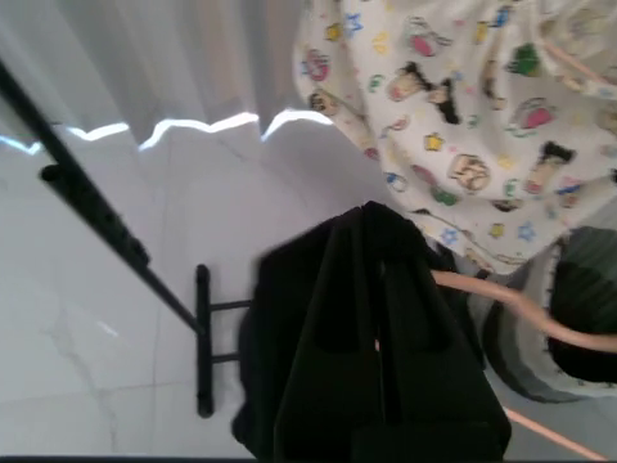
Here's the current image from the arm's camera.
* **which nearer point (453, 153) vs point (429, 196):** point (453, 153)
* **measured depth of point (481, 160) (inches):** 19.5
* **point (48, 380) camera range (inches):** 41.5
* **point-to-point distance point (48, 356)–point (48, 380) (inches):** 2.3
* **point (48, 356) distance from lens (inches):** 42.5
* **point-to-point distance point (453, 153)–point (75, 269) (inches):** 42.6
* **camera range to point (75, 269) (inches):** 46.5
